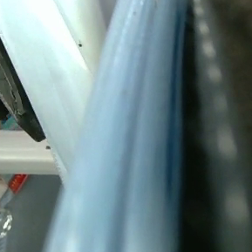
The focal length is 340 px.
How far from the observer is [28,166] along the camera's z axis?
49.2cm

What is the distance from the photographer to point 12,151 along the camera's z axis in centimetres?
48.4

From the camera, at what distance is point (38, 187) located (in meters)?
0.836

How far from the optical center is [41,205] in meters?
0.797

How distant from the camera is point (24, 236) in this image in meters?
0.787

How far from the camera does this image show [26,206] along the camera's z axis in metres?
0.834

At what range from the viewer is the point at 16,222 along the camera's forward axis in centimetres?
83.0
